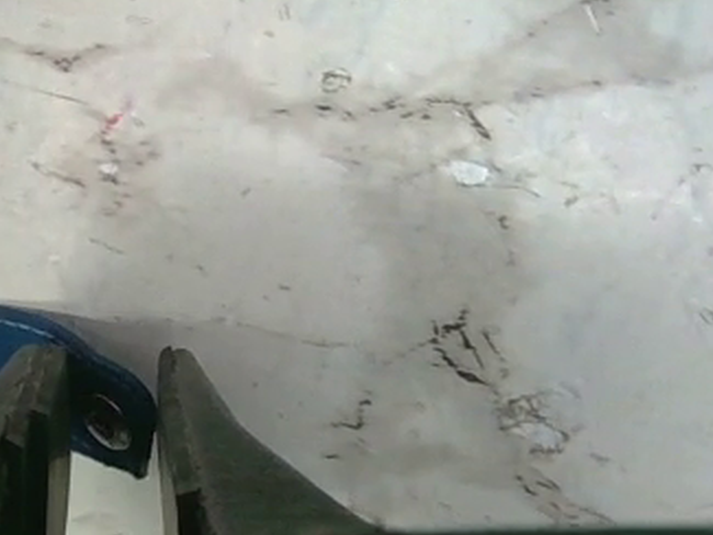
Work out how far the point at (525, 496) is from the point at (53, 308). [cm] 8.2 cm.
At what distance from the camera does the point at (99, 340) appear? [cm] 15.2 cm.
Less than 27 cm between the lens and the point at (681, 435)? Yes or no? Yes.
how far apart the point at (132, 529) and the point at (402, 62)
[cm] 9.4 cm.
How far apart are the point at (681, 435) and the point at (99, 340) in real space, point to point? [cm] 9.1 cm.
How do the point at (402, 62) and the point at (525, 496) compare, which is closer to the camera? The point at (402, 62).
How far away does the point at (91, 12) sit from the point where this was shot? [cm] 13.1 cm.
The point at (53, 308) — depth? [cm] 15.0 cm.
